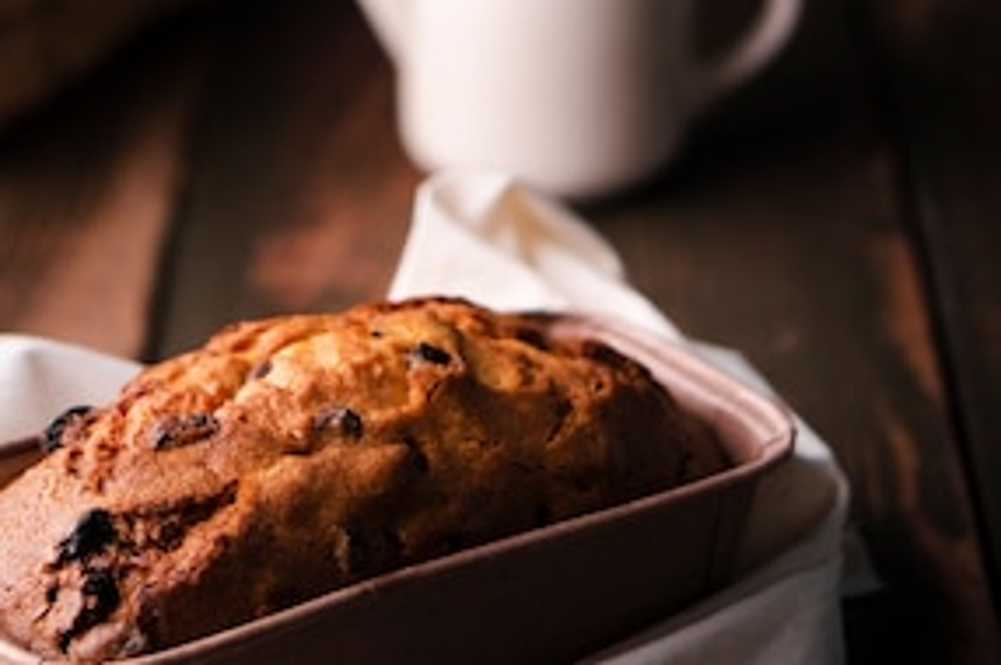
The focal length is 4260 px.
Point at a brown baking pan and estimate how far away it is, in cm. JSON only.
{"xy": [348, 631], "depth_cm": 95.1}
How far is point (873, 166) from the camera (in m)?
1.337
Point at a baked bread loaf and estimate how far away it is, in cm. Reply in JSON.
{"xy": [309, 474], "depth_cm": 96.6}
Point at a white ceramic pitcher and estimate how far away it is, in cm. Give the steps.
Position in the image: (554, 33)
Opposite edges: (365, 15), (778, 47)
Apparent size = √((778 - 365)² + (47 - 15)²) = 414 px
Real size ≈ 12.6 cm
Distance from the camera = focal length · real size / apparent size = 4260 · 12.6 / 414 = 129.7 cm
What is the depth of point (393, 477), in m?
0.968
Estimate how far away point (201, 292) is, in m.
1.255
